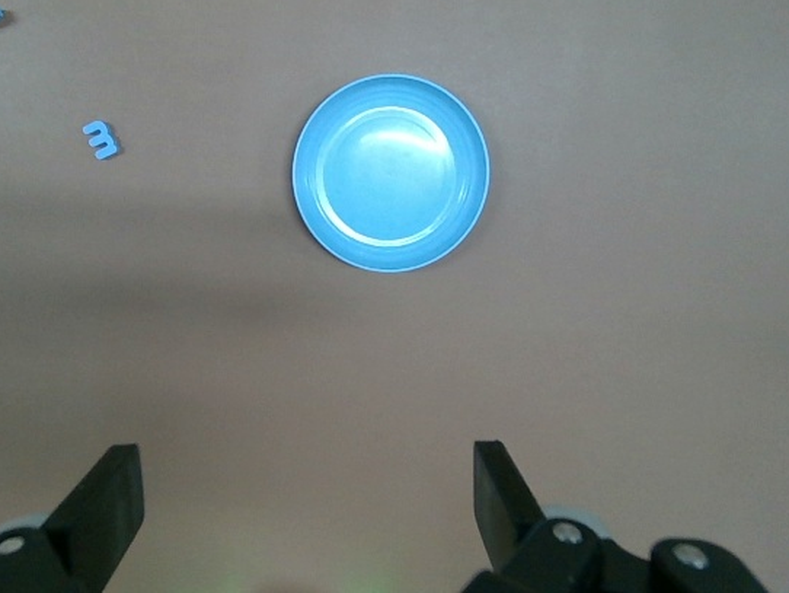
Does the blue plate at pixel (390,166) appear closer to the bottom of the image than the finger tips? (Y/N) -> N
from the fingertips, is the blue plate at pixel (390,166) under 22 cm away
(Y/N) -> N
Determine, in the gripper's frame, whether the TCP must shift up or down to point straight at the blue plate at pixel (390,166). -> up
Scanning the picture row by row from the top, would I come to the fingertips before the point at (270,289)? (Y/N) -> N
